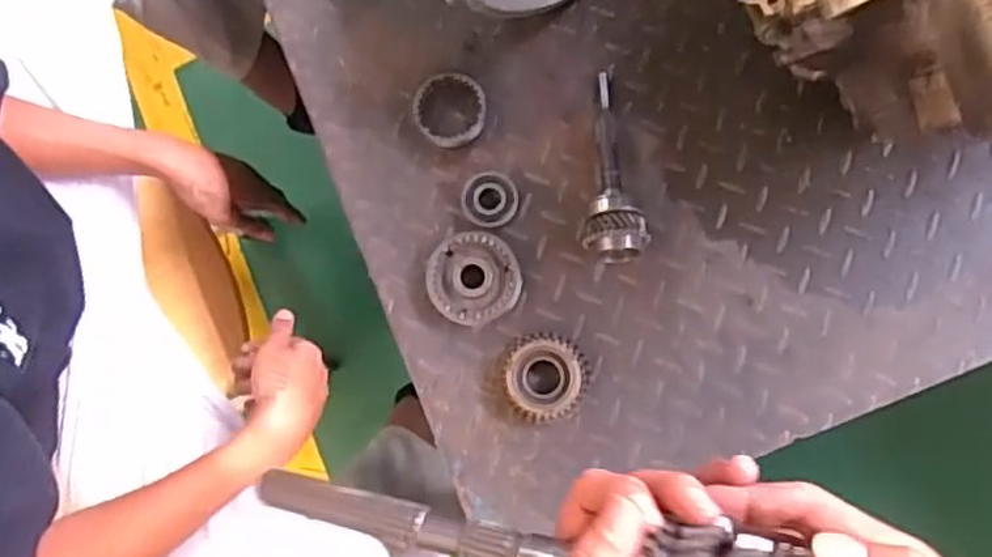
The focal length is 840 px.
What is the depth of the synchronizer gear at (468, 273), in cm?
74.4
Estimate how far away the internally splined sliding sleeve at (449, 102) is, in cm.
76.7
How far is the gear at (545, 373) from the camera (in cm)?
72.4
